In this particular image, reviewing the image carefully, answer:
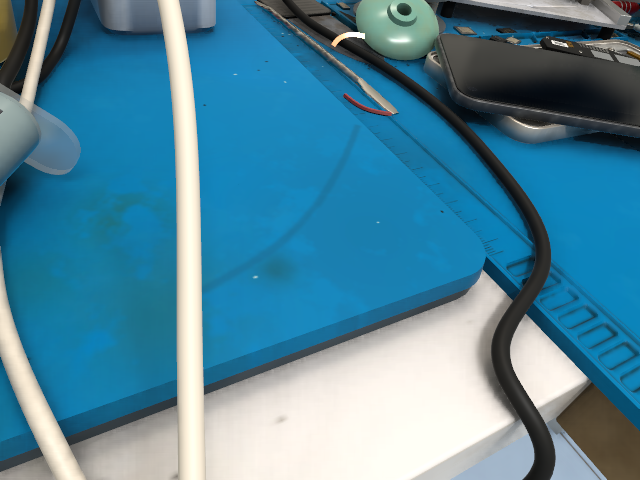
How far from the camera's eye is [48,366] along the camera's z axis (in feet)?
0.31

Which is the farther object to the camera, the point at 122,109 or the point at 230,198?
the point at 122,109

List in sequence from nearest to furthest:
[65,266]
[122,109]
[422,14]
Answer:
[65,266] → [122,109] → [422,14]

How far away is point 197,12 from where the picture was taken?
21.0cm

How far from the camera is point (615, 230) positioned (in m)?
0.17

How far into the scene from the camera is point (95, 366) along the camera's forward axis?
9.5 cm

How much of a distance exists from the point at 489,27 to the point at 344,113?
0.596 feet

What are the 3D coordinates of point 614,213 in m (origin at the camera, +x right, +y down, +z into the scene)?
(0.106, -0.009, 0.174)

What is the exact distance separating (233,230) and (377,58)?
0.14 metres

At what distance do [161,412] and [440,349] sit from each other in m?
0.07

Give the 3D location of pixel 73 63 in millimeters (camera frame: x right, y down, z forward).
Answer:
(-92, -66, 181)

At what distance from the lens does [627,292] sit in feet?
0.47

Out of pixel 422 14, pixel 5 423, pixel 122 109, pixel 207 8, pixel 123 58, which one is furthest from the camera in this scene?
pixel 422 14

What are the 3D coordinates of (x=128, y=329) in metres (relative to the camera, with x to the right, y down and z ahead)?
(-0.040, 0.019, 0.102)

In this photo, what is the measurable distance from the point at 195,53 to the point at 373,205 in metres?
0.11

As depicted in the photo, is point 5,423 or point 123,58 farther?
point 123,58

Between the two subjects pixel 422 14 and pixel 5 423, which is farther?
pixel 422 14

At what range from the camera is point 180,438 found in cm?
6.9

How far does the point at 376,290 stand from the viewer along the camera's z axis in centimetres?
12.0

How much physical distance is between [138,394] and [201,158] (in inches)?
3.11

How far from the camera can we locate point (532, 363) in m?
0.12

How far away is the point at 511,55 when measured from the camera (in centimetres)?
24.1

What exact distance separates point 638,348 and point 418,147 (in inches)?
3.88
